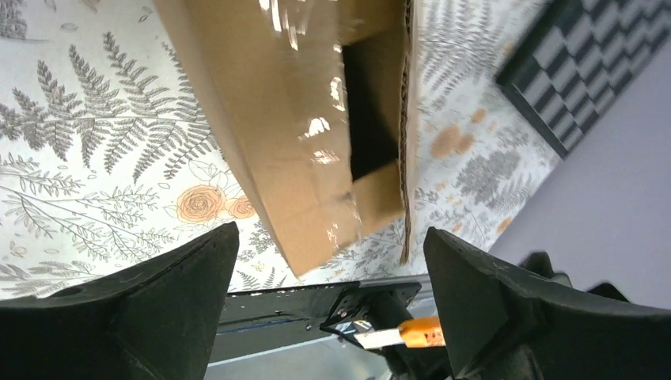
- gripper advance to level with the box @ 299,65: 0.04 meters
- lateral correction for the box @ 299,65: left
